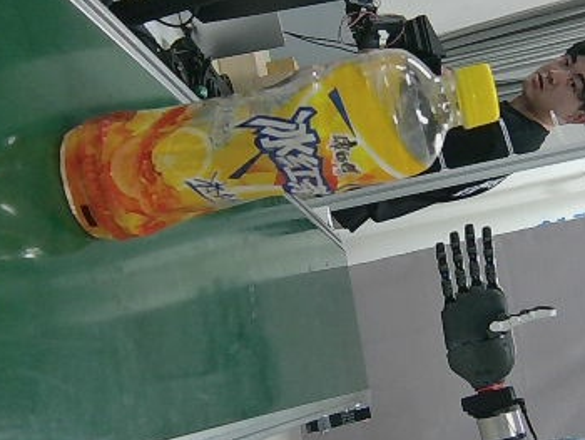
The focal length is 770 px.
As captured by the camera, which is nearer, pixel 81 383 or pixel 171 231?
pixel 81 383

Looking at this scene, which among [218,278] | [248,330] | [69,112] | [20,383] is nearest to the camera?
[20,383]

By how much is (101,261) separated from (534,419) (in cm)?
130.7

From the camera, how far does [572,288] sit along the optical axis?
154.3 cm

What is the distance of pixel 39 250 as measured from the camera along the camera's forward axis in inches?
13.75

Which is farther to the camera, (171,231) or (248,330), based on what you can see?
(248,330)

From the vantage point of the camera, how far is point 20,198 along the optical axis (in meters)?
0.344

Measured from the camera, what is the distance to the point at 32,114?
1.215 feet

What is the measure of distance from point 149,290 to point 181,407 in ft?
0.250

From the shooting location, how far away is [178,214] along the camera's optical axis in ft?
1.324

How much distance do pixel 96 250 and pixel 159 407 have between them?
10.4 centimetres

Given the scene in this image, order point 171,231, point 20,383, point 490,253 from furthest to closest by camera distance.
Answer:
point 490,253 > point 171,231 > point 20,383

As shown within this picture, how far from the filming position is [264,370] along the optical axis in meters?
0.701

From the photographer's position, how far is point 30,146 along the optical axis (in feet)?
1.187

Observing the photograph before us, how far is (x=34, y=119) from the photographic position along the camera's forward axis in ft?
1.217

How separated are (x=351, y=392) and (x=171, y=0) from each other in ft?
2.109

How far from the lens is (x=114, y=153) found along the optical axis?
0.385 meters

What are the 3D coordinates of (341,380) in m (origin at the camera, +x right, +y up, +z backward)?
(0.071, -0.230, -1.098)

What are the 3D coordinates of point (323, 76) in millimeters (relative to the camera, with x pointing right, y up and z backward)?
(14, 66, -357)

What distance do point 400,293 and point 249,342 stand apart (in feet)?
3.244

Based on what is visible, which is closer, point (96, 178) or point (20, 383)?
point (20, 383)

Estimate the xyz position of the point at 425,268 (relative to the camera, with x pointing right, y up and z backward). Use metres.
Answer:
(0.282, -0.103, -1.619)

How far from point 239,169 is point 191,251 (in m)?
0.194
